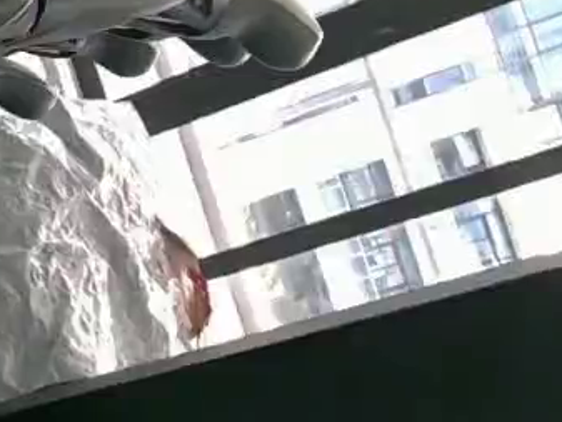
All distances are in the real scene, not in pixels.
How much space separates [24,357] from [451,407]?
0.806 feet

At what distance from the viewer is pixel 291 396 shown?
25.0 centimetres

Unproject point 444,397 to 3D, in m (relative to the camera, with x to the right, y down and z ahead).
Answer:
(0.051, 0.060, 0.243)

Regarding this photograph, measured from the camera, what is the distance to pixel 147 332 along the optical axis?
0.507 m

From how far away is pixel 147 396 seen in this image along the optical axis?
259 millimetres

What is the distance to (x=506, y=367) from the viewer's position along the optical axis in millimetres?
240

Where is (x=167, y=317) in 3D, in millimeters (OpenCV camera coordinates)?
(-86, 80, 538)

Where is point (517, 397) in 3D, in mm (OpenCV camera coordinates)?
(71, 58, 240)

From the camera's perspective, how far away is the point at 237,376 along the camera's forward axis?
0.253 metres

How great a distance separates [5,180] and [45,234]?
4.2 centimetres

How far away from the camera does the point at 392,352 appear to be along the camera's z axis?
0.246 meters

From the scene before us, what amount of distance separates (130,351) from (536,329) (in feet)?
1.016

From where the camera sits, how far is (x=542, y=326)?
0.239 meters

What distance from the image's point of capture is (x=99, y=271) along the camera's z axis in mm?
474

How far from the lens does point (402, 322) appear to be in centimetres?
24.5
